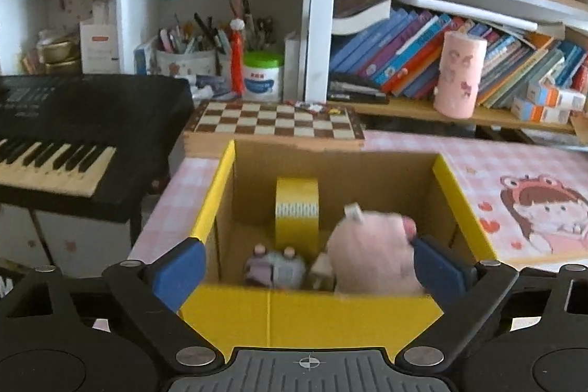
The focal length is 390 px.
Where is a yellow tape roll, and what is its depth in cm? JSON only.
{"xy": [297, 209], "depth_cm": 36.8}
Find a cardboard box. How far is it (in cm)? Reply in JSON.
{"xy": [310, 315], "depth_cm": 23.5}
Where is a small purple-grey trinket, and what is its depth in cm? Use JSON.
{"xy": [276, 266], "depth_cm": 35.5}
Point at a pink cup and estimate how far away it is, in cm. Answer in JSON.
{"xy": [458, 76], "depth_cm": 69.6}
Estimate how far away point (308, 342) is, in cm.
24.3
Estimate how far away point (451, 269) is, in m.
0.11
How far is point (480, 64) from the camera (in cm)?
68.6
